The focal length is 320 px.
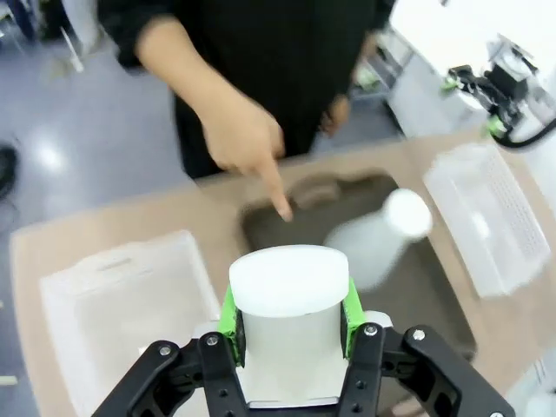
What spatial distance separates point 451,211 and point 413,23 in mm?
814

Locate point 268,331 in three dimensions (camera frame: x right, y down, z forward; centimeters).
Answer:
(-0.4, 4.8, 12.2)

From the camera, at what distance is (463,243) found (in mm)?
502

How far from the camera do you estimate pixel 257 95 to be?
0.53 metres

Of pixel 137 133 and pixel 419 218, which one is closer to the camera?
pixel 419 218

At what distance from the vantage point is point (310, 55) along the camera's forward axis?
47.0 cm

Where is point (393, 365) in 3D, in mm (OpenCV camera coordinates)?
(45, 58, 105)

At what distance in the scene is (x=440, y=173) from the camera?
0.52m

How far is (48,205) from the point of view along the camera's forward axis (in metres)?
1.24

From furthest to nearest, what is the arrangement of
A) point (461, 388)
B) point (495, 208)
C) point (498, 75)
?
point (495, 208) > point (498, 75) > point (461, 388)

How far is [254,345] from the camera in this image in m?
0.13

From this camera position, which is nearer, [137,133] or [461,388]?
[461,388]

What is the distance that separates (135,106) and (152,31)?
4.589 ft

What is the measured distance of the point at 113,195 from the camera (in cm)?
132.0

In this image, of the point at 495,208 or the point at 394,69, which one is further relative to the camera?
the point at 394,69

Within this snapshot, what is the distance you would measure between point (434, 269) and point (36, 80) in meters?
2.39

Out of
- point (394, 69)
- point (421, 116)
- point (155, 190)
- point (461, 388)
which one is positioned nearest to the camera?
point (461, 388)

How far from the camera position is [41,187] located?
4.158ft

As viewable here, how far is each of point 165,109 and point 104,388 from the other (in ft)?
5.00

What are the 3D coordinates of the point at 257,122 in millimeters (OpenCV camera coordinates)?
(-24, -108, 367)

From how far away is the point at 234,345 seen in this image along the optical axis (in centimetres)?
11.6

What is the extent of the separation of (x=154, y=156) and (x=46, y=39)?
1.57 m

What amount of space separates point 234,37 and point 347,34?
0.620ft
